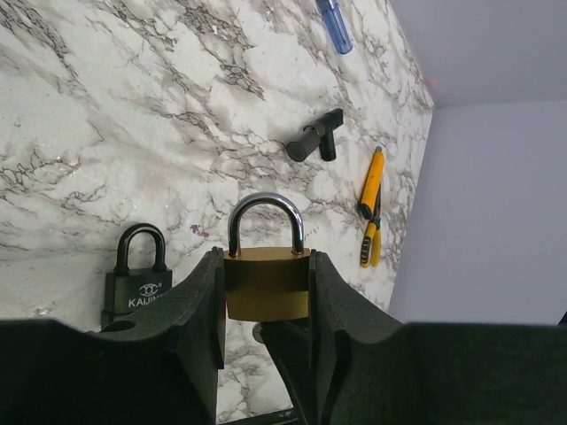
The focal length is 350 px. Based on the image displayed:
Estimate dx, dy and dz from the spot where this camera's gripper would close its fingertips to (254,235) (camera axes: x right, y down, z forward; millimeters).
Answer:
(-31, 4, 268)

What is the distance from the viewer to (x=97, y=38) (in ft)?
0.843

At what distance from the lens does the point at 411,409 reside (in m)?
0.038

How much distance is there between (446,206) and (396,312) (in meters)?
0.275

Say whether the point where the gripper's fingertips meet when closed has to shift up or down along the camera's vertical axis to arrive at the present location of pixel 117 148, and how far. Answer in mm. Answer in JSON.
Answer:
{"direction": "up", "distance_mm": 74}

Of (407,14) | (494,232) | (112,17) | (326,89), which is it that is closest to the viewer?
(112,17)

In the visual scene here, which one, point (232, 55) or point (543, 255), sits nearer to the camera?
point (232, 55)

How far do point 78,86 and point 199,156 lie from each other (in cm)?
11.8

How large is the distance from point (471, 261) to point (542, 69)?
0.410 m

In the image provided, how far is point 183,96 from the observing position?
32.0 centimetres

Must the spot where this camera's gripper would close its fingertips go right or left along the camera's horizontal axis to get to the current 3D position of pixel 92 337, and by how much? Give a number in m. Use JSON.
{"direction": "left", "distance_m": 0.017}

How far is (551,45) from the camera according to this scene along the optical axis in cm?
62.4

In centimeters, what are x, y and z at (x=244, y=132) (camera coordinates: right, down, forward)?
(-4.7, -9.3, 38.3)

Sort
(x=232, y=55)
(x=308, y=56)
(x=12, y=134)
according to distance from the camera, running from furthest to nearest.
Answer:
(x=308, y=56) > (x=232, y=55) > (x=12, y=134)

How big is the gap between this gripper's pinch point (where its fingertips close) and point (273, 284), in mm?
14

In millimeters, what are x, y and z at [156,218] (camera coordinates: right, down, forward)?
(-117, 1, 313)

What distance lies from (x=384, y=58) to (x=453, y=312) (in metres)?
0.538

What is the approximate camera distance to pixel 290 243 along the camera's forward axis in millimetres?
473

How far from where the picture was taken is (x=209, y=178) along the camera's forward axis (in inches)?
13.93

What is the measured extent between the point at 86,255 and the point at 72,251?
0.037 feet

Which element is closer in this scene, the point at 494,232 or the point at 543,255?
the point at 543,255

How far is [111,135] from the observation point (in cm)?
27.3

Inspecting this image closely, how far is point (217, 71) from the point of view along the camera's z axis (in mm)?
345

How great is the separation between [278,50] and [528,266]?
25.27 inches

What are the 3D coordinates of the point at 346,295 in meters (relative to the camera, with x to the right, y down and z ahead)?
(0.017, 0.022, 0.096)

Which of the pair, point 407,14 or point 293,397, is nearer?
point 293,397

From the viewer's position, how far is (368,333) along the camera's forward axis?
0.067m
